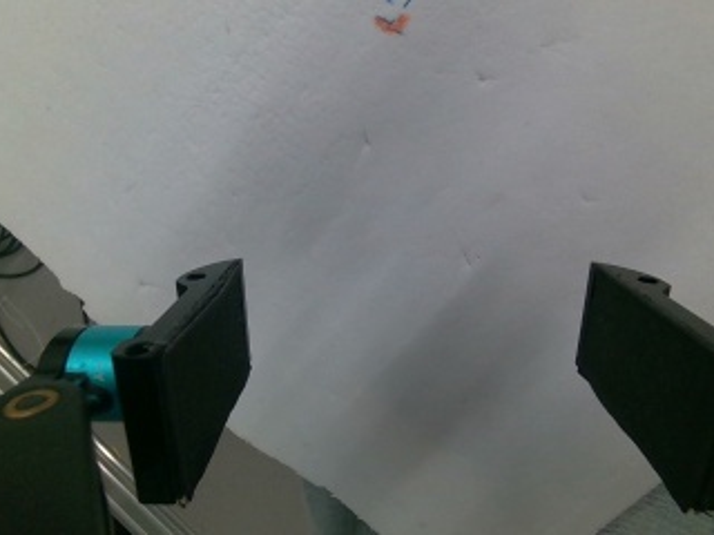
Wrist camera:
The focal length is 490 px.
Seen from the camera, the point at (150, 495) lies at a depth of 73 millimetres.
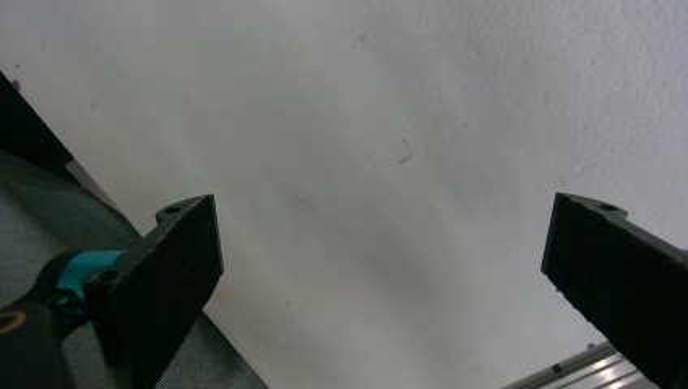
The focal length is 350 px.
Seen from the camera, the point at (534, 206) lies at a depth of 126 millimetres.
